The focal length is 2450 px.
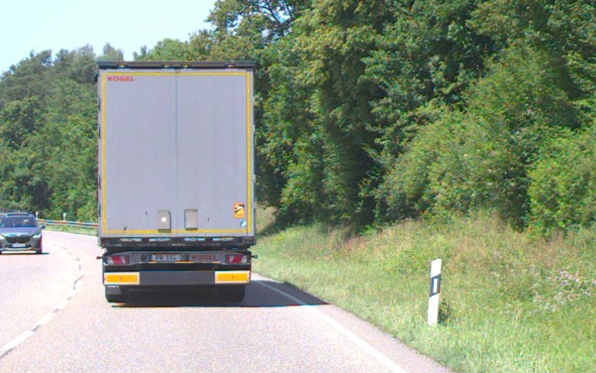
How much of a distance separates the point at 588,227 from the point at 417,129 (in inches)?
1059

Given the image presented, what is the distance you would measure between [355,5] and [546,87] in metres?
20.6

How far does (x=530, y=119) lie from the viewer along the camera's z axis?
5553 centimetres

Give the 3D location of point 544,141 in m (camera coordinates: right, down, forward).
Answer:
(5.42, -0.98, 54.01)

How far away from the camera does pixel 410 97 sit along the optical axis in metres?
73.0

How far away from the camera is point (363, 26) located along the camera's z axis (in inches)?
2931

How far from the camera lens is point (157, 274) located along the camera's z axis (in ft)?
128

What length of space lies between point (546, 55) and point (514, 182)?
361 centimetres

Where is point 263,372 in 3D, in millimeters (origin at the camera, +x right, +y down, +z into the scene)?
(-334, 1793, 23761)

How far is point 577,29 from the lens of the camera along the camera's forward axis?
47982 mm

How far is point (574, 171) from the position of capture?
47.4 m

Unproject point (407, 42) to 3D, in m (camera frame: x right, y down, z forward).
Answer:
(3.22, -4.20, 72.46)

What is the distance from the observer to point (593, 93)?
162 feet

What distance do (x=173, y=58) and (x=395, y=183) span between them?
135ft

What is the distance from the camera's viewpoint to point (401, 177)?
80028 millimetres

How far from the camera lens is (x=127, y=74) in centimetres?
3850
